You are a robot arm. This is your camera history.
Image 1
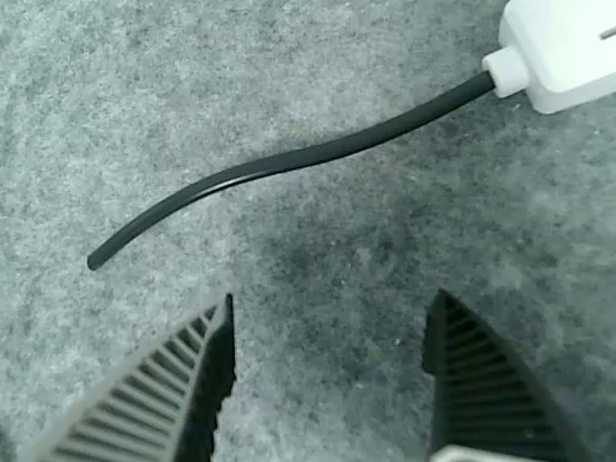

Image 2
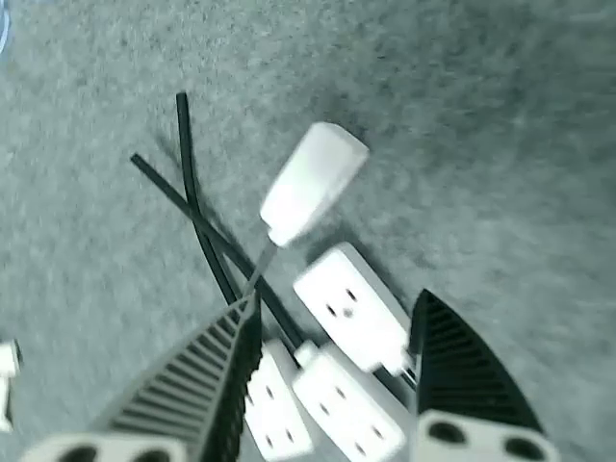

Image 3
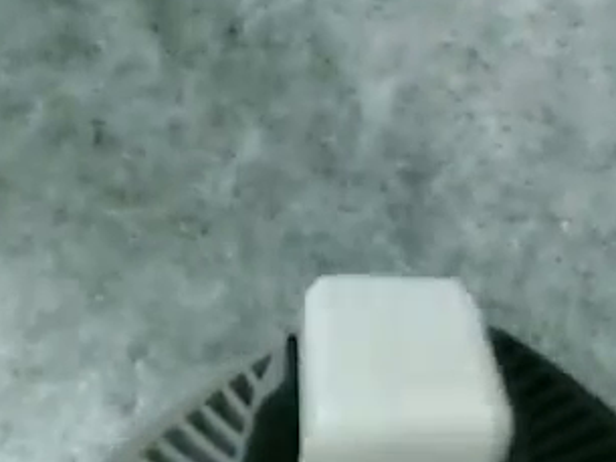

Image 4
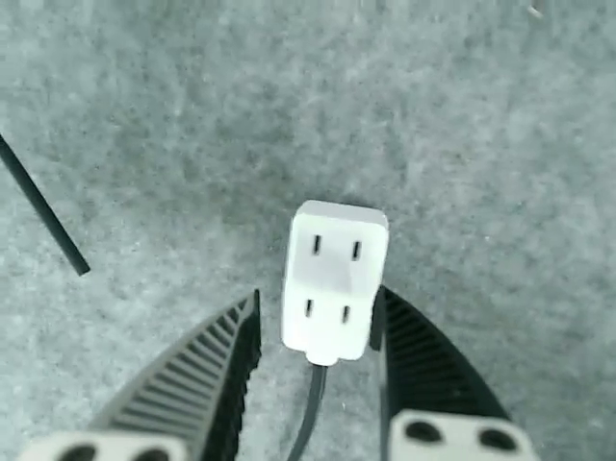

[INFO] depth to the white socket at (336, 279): 13 centimeters
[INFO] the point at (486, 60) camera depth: 12 centimeters
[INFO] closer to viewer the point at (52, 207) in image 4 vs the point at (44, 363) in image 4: The point at (52, 207) in image 4
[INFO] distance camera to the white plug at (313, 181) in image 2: 19 centimeters
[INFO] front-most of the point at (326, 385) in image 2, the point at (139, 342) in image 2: The point at (326, 385) in image 2
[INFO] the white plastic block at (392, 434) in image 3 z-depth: 10 centimeters
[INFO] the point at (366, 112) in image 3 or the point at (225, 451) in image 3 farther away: The point at (366, 112) in image 3
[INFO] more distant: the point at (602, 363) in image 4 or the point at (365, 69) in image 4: The point at (602, 363) in image 4
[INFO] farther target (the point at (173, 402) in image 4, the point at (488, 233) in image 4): The point at (488, 233) in image 4
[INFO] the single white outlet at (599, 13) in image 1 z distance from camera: 12 centimeters
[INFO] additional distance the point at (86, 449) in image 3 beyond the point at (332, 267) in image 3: 2 centimeters
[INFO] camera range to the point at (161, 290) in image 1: 15 centimeters
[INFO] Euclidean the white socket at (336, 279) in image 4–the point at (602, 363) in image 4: 10 centimeters
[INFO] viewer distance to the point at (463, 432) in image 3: 10 centimeters
